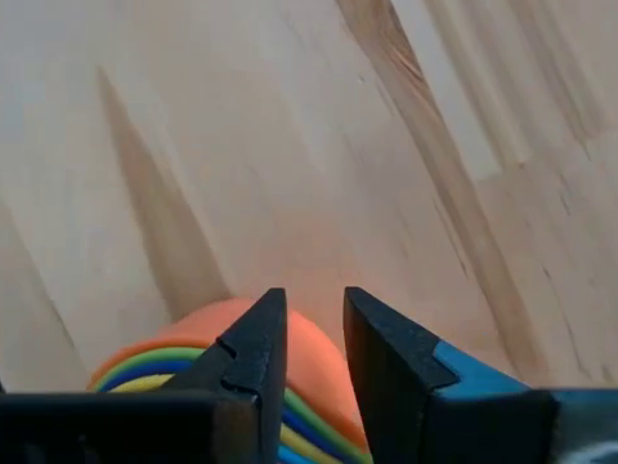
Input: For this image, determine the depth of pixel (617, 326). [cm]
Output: 13.7
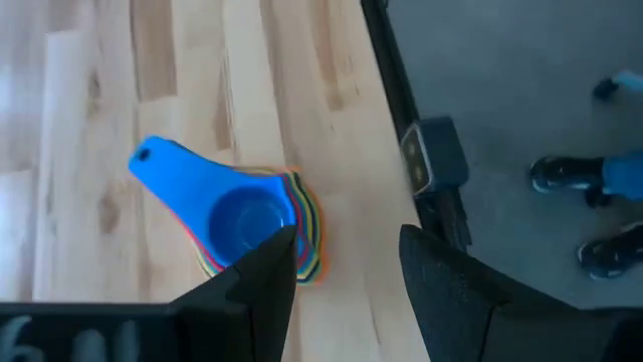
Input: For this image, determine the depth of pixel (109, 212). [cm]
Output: 27.6
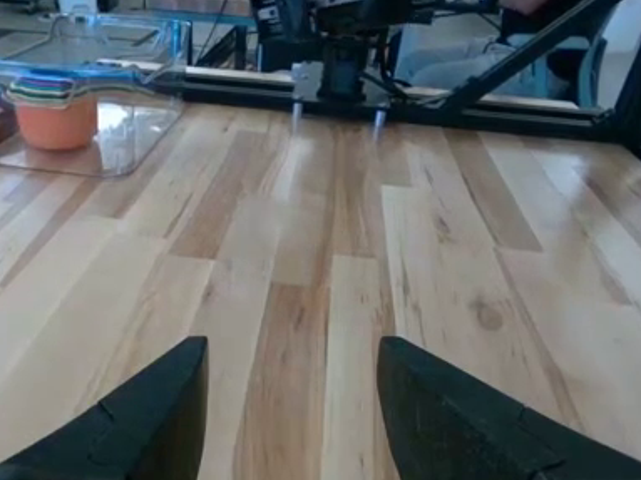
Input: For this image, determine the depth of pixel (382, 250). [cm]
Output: 45.1
